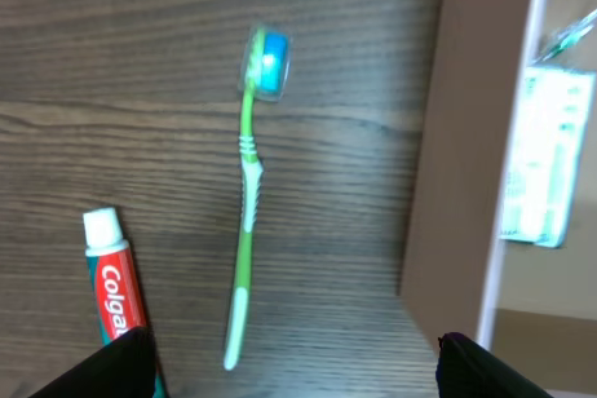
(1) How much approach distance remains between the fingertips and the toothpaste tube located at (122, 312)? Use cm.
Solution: It's 10.3 cm.
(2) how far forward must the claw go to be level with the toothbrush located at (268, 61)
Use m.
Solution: About 0.155 m.
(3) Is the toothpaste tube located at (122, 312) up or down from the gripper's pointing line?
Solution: Move down.
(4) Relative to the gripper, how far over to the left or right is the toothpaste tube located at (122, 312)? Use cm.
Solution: Something like 9.4 cm left.
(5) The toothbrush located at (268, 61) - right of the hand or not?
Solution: no
